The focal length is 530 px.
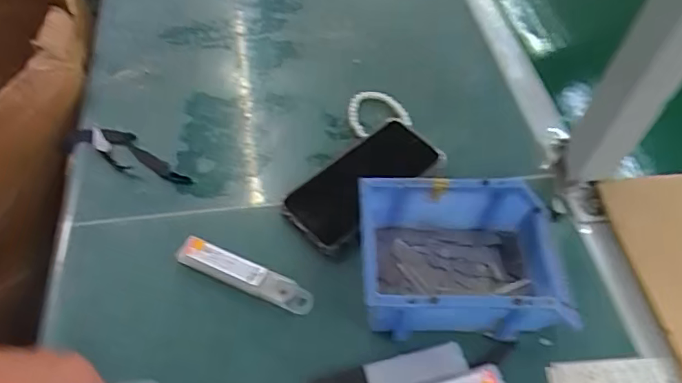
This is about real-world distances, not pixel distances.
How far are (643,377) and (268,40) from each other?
1.717 feet

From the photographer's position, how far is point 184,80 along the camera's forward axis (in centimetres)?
61.5

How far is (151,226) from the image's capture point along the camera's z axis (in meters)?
0.497

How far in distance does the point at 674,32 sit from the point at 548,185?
205mm

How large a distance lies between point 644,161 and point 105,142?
589 millimetres

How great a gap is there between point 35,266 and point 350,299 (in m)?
0.423

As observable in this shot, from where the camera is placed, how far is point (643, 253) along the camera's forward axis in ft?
1.642

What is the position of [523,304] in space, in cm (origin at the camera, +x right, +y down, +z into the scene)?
(13.4, 8.3, 39.2)

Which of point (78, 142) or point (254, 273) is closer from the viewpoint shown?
point (254, 273)

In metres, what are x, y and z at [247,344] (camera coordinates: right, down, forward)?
(-0.078, 0.127, 0.443)

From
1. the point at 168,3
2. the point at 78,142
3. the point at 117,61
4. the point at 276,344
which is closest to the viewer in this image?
the point at 276,344

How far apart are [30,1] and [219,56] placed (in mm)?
470

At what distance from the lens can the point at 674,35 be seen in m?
0.382

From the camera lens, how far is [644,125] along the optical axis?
45.7cm

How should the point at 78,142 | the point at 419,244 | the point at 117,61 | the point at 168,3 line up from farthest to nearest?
1. the point at 168,3
2. the point at 117,61
3. the point at 78,142
4. the point at 419,244

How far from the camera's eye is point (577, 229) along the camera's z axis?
1.708 feet

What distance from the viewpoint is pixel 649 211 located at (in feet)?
1.697

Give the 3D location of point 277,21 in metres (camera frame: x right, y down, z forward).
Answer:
(-0.082, -0.218, 0.682)

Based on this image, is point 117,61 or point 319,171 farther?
point 117,61

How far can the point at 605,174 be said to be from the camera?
52.3cm

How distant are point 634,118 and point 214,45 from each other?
477 mm

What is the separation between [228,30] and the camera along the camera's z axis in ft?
2.233

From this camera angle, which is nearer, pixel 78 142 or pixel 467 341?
pixel 467 341
